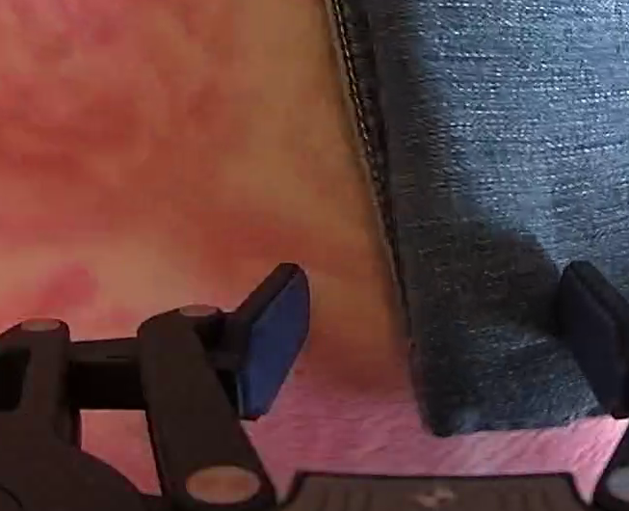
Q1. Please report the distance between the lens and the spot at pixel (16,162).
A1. That's 7.4 in.

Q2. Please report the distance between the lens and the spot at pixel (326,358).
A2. That's 7.7 in.

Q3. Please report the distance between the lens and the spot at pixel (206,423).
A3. That's 3.2 in.

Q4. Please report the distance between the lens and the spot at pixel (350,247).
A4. That's 8.0 in.

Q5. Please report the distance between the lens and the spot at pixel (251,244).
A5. That's 7.8 in.

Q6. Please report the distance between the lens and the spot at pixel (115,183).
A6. That's 7.6 in.

